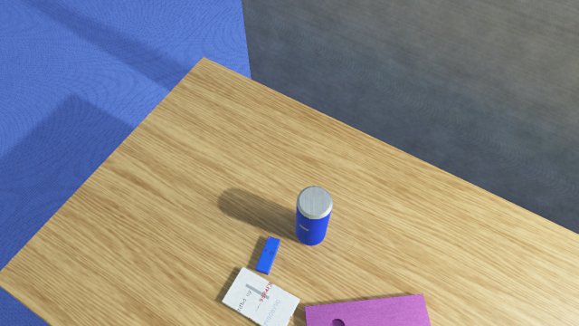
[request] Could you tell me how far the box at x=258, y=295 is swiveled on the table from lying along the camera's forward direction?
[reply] About 61°.
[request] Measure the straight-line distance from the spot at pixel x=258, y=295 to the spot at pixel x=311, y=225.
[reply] About 6 in.
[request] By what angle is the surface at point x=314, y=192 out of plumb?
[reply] About 89°.
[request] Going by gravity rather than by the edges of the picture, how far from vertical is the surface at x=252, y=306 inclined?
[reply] About 90°.
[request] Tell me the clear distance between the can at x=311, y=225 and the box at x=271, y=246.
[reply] About 1 in.
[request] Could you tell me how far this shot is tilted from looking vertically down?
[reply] About 29°.
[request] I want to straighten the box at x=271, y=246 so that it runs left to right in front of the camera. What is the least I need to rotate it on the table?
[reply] About 71°.
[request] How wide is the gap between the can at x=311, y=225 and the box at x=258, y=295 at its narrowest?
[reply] About 3 in.
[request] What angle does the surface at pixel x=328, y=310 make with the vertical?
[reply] About 90°.
